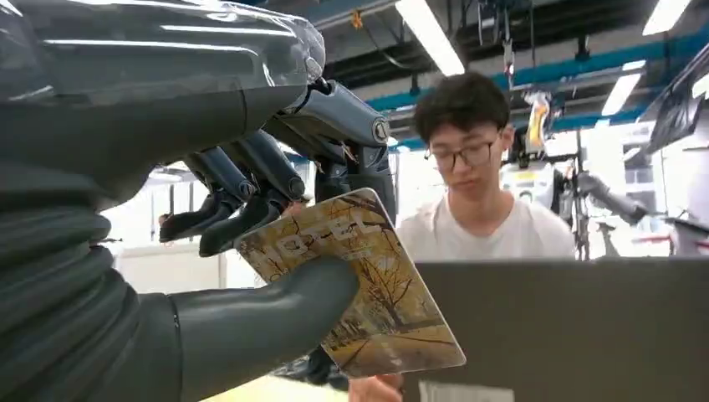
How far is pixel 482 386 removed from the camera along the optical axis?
237 millimetres

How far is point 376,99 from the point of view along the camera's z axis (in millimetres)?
3504

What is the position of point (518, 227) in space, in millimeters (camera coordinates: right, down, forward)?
(324, 50, 733)

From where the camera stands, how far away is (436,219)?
787 mm

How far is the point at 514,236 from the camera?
72.9 centimetres

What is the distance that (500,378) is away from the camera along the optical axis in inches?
9.09

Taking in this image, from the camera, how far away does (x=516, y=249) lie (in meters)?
0.723

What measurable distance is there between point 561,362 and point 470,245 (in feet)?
1.796

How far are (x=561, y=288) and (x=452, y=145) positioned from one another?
473 millimetres

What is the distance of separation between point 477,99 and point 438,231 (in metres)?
0.289

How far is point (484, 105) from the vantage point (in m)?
0.634

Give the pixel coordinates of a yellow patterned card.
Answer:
[372, 289]

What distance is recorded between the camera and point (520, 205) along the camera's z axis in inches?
29.65

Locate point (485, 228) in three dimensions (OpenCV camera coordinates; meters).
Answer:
(0.259, 0.052, 0.744)
